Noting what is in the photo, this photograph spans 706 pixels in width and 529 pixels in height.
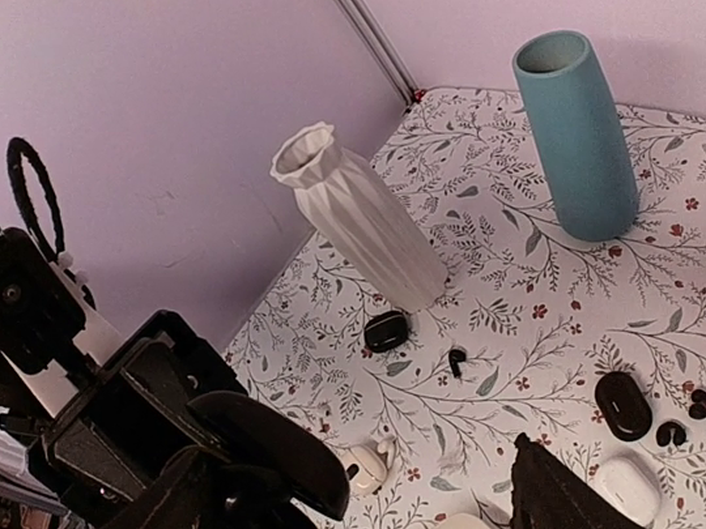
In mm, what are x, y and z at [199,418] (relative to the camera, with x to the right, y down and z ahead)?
(-41, 42, 111)

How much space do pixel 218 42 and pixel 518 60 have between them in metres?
0.45

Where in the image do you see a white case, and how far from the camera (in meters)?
[626, 483], 0.279 meters

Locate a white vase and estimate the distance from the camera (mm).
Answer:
[362, 227], 412 mm

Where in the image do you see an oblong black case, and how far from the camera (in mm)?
[624, 405], 316 mm

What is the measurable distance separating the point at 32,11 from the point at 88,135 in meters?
0.20

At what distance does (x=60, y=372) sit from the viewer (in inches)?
6.38

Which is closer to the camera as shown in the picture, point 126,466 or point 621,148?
point 126,466

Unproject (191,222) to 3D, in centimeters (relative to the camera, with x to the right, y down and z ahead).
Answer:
(-24.9, -6.3, 65.5)

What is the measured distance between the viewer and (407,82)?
79.6 centimetres

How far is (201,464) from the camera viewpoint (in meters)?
0.09

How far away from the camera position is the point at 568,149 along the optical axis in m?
0.35

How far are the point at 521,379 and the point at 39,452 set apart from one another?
396 millimetres

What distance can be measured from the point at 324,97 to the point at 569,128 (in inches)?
19.36

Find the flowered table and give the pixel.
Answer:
[526, 312]

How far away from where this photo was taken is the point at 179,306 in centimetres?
68.3

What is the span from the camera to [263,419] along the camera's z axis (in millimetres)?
106

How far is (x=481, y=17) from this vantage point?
0.55 m

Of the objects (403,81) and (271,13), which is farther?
(403,81)

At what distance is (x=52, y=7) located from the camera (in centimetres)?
42.5

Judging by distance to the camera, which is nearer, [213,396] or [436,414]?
[213,396]
